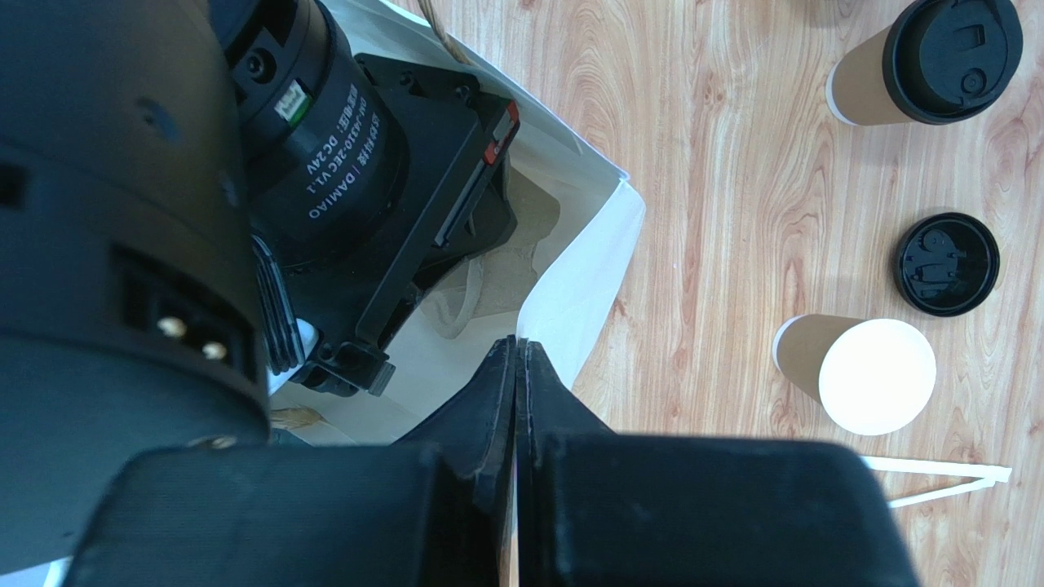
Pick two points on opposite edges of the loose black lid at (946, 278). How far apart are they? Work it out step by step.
Physical size ≈ 9.0 cm
Endpoints: (946, 213), (946, 316)
Size in pixels = 316 - 213 = 103 px
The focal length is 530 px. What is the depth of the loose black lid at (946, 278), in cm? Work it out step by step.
Distance = focal length * physical size / size in pixels = 530 * 9.0 / 103 = 46.3 cm
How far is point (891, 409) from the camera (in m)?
0.389
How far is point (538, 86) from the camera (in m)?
0.431
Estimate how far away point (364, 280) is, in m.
0.145
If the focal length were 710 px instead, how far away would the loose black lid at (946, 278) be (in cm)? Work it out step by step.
Distance = focal length * physical size / size in pixels = 710 * 9.0 / 103 = 62.0 cm
